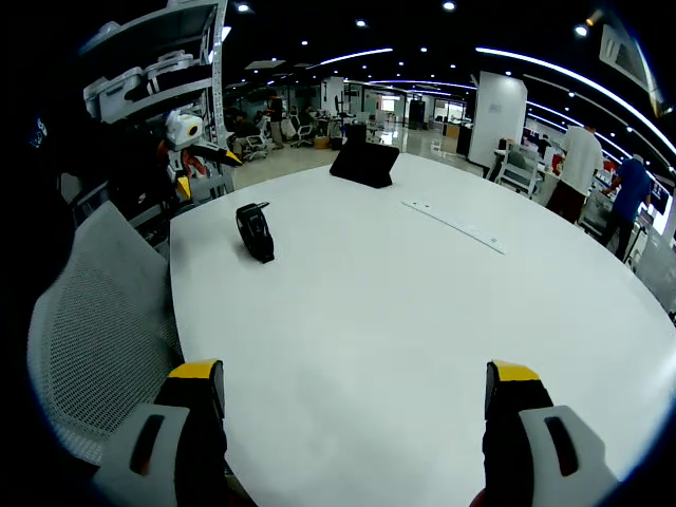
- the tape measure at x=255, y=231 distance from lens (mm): 359
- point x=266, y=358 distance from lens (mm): 242
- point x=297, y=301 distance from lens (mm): 316
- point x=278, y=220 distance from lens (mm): 505
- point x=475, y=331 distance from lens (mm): 269
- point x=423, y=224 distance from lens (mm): 496
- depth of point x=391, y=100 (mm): 5179
